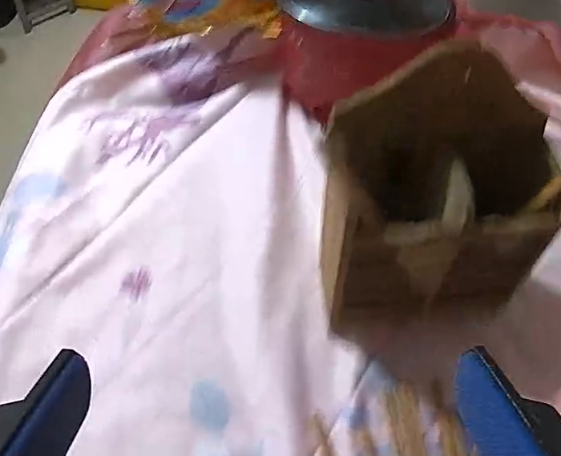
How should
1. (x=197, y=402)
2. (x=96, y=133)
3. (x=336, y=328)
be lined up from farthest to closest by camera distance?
1. (x=96, y=133)
2. (x=336, y=328)
3. (x=197, y=402)

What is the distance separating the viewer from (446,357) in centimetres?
34.2

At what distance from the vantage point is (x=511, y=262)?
0.298 metres

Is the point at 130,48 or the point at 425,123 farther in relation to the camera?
the point at 130,48

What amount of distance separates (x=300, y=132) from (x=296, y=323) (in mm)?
199

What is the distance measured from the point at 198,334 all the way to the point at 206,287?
0.130 feet

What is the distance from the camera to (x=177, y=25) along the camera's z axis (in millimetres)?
486

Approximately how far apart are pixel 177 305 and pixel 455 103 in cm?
24.2

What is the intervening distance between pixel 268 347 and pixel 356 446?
3.71 inches

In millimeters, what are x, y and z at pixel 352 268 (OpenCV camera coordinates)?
(42, 24, 287)

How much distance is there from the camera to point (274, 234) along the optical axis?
40.3 cm

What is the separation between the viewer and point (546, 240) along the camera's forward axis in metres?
0.282

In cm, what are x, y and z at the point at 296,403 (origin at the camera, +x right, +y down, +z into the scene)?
(1.1, 12.0, 32.3)

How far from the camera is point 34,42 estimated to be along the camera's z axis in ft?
6.199

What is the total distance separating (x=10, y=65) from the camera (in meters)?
1.792

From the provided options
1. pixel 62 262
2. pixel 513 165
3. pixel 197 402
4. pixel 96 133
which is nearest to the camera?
pixel 513 165

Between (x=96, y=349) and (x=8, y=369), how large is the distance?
74 mm

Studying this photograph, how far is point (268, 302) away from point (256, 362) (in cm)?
4.9

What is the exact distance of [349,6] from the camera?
1.275 feet

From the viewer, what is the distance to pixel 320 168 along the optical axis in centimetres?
44.5

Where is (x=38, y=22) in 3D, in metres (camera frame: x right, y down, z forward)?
(-1.138, -0.964, 1.979)

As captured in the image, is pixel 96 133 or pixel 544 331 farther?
pixel 96 133

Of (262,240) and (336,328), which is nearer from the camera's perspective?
(336,328)
